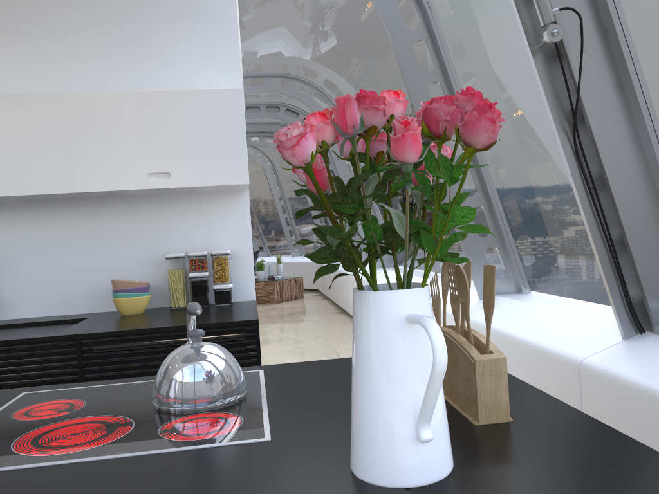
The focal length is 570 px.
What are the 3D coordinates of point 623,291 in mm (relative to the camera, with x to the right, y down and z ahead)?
(1224, 184, 2377)

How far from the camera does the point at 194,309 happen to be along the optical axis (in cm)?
131

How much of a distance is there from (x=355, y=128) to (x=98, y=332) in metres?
2.09

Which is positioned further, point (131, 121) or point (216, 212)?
point (216, 212)

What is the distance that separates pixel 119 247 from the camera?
10.9 feet

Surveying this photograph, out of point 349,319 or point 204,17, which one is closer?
point 204,17

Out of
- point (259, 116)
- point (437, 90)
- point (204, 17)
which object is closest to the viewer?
point (204, 17)

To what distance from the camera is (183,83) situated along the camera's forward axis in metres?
3.35

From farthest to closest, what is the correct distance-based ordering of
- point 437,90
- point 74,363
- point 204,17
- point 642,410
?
point 437,90
point 204,17
point 74,363
point 642,410

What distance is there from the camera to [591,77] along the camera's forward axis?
89.2 inches

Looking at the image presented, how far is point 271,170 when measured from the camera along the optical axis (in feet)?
42.1

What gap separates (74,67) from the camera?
10.7 ft

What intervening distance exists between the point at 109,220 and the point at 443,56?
93.3 inches

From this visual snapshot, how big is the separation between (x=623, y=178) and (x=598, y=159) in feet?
0.42

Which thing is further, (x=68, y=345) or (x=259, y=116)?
(x=259, y=116)

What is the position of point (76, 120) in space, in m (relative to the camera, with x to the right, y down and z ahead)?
(-1.30, -0.65, 2.94)

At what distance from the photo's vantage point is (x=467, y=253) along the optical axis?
3.90 meters

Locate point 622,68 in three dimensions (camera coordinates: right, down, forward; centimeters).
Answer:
(116, -71, 226)

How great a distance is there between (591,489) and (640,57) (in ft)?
6.37

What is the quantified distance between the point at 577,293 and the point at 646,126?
1.27 meters

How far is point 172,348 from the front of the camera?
257cm

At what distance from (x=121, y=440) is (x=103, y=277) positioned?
239 centimetres

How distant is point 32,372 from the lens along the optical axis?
2.50m
